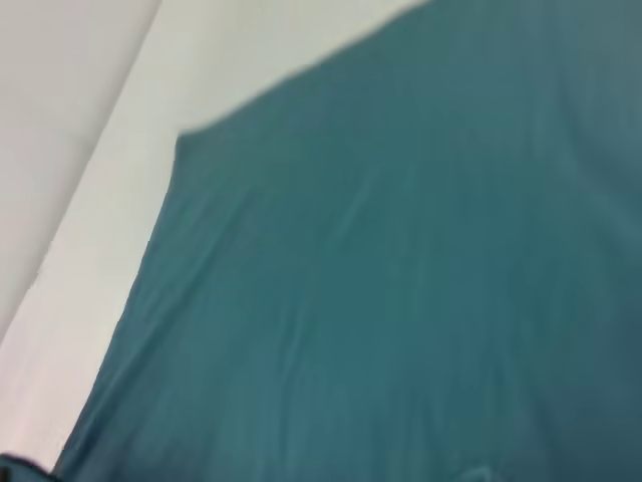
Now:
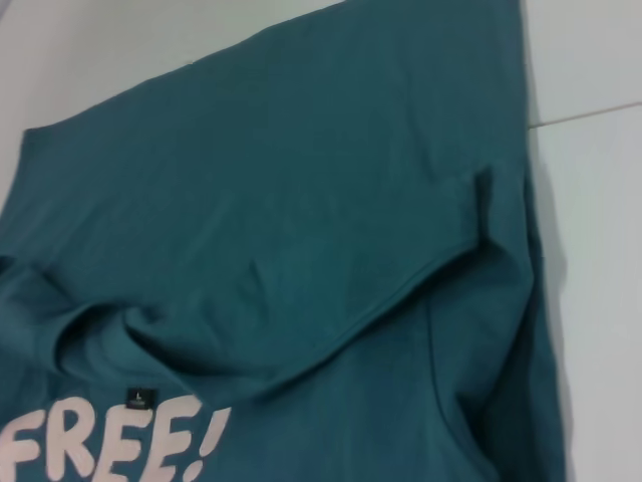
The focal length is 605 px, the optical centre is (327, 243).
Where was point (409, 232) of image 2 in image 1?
[567, 180]
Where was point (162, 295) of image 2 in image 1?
[315, 262]
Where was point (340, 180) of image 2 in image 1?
[486, 137]
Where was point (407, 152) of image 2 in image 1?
[558, 101]
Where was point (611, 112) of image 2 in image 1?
out of view
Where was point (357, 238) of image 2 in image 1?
[509, 191]
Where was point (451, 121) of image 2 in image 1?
[605, 64]
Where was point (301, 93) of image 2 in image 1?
[438, 60]
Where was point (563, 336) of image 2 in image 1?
out of view
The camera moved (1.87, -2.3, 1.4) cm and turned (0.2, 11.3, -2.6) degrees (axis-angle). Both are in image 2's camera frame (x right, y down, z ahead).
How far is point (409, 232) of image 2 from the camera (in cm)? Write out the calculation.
In image 1: (567, 180)
Lens distortion: small
Without the rotation = (567, 180) rotated by (-0.2, -11.3, 2.6) degrees = (440, 193)
Shift in y = 193 − 232 = -39 px
Pixels from centre = 193 − 243 = -50 px
Depth = (focal length × move down − pixels from centre × move ahead) ÷ shift = (605 × (-2.3) − (-50) × 1.4) ÷ (-39) = (-1391.5 − (-70)) ÷ (-39) = -1321.5 ÷ (-39) = 33.9 cm
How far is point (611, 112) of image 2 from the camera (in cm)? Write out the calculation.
In image 1: out of view, so can't triangulate
Estimated depth ≈ 32.6 cm
